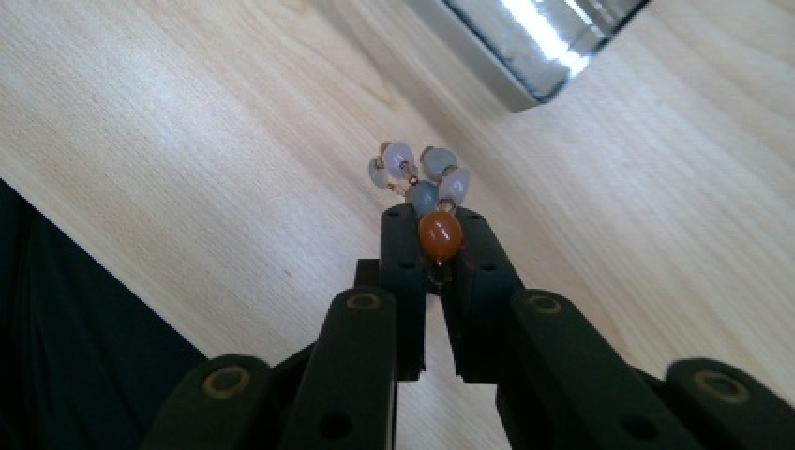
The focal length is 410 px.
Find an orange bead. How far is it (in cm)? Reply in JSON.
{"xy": [441, 235], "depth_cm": 9.1}
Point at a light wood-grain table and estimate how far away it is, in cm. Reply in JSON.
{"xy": [188, 141], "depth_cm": 16.2}
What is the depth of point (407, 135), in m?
0.161
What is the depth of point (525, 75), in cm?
11.4
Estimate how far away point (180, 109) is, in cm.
16.1
